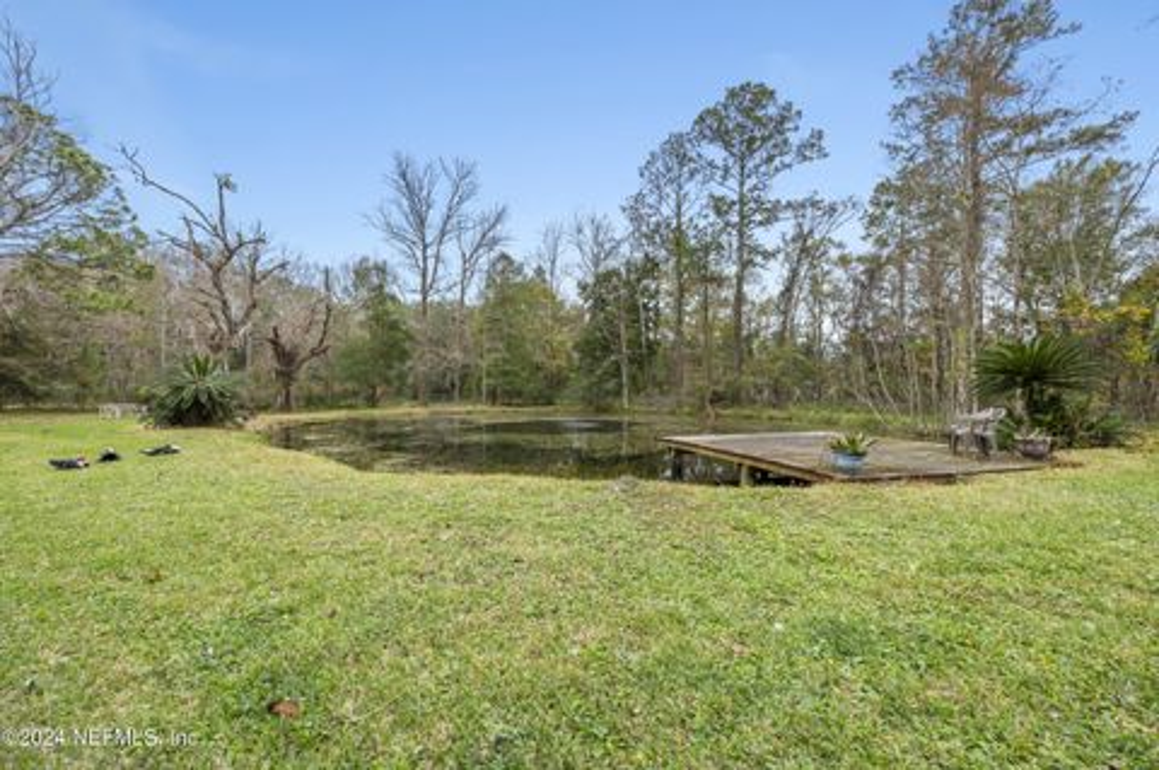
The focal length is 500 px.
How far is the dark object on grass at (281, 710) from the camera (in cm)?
197.0
